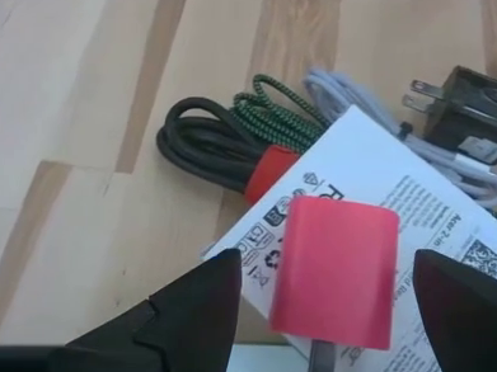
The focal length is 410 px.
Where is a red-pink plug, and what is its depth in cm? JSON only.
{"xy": [332, 273], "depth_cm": 10.9}
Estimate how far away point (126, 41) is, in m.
0.224
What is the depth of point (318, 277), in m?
0.108
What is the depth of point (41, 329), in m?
0.166
